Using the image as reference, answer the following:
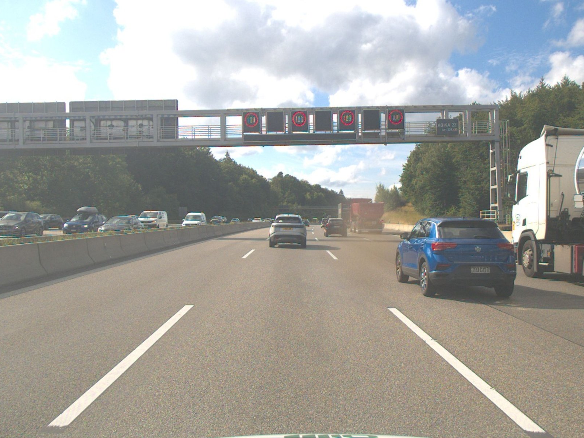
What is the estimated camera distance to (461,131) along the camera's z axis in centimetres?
4707

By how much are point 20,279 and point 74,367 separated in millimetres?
7897

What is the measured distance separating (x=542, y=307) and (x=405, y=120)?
37.1 meters

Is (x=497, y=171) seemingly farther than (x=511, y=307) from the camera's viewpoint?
Yes

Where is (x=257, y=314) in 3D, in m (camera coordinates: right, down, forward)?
(-0.55, 1.44, 9.35)

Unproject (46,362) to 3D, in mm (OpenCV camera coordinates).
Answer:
(-2527, 1411, 6111)

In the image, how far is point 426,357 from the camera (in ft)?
21.4

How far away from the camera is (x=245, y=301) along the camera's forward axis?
10748 mm

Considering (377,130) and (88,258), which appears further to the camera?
(377,130)

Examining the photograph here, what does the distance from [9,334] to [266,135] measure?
3999 centimetres

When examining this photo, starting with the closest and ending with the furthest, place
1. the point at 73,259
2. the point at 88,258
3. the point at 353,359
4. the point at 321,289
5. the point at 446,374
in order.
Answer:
the point at 446,374
the point at 353,359
the point at 321,289
the point at 73,259
the point at 88,258

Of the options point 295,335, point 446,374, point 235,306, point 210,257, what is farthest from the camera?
point 210,257

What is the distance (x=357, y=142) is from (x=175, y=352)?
41.4m

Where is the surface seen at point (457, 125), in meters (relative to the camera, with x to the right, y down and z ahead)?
(13.09, -7.07, 46.40)

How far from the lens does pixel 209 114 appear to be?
47.5m

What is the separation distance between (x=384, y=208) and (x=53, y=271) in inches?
1763

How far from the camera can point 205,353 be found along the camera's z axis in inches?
261

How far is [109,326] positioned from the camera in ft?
26.9

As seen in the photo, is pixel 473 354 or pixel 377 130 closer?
pixel 473 354

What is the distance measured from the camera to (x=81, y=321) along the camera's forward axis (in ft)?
28.5

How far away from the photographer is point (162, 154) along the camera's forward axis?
161 feet

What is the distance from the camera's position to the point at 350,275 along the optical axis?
52.5 feet

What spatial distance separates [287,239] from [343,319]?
19506 mm
